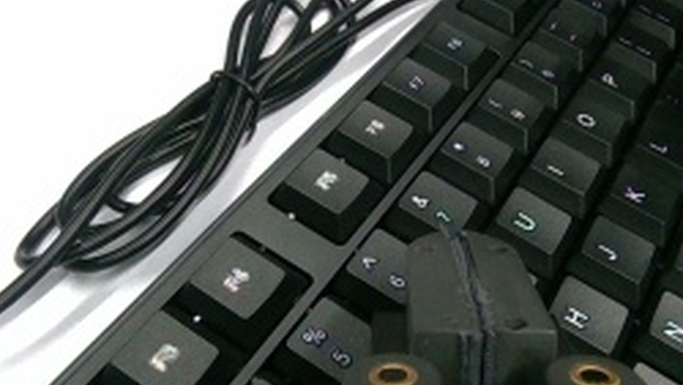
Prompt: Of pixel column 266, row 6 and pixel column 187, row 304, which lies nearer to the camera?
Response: Pixel column 187, row 304.

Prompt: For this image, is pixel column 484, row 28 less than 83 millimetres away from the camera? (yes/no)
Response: No.

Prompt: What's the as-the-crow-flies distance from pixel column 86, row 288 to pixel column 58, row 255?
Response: 11 millimetres.

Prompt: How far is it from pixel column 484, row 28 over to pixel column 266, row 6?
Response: 64 millimetres.

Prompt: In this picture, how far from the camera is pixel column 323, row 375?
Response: 104 millimetres.

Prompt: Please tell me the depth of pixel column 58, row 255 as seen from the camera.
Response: 130 millimetres.

